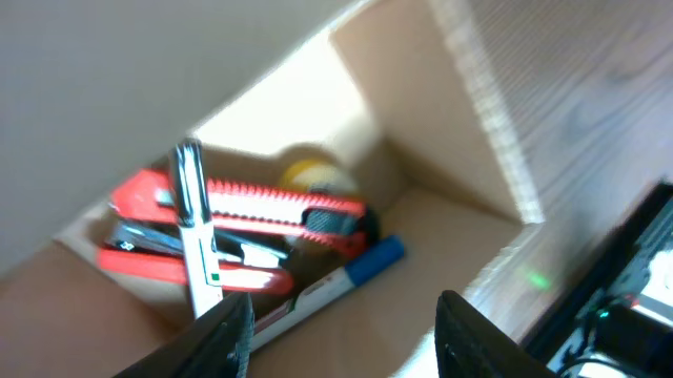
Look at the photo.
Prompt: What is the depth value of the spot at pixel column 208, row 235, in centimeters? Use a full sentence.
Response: The range from the camera to the spot at pixel column 208, row 235 is 17.1 centimeters.

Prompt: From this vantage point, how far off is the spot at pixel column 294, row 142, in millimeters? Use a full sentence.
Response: From the viewpoint of this photo, the spot at pixel column 294, row 142 is 209 millimeters away.

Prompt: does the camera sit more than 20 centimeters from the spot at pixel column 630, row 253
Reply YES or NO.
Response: YES

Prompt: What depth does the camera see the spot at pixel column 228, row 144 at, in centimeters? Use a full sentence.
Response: The range from the camera to the spot at pixel column 228, row 144 is 19.3 centimeters.

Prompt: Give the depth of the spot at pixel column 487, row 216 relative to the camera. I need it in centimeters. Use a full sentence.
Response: The z-distance from the camera to the spot at pixel column 487, row 216 is 18.0 centimeters.

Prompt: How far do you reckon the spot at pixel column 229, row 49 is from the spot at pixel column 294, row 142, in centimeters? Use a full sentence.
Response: Measured in 3D, the distance from the spot at pixel column 229, row 49 to the spot at pixel column 294, row 142 is 11.5 centimeters.

